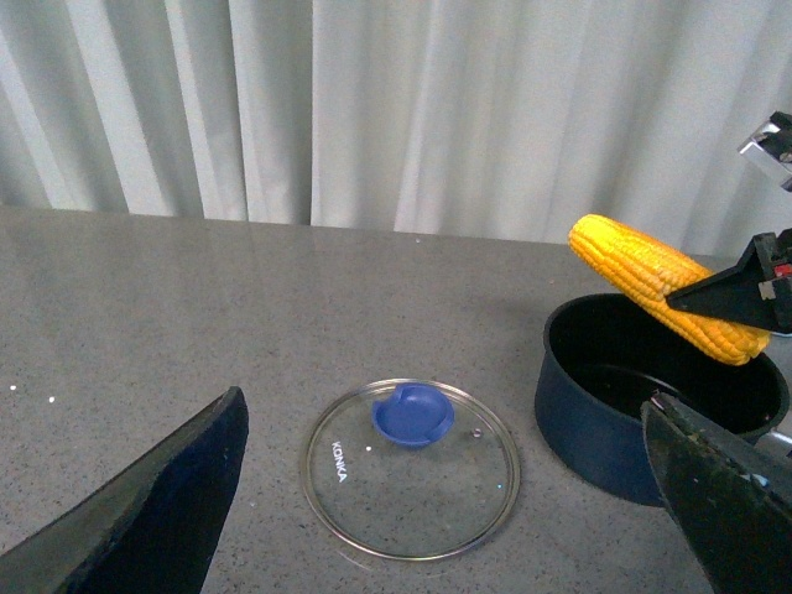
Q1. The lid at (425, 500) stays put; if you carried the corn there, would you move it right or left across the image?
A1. left

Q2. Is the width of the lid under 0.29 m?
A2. yes

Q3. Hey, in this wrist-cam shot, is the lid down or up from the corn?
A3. down

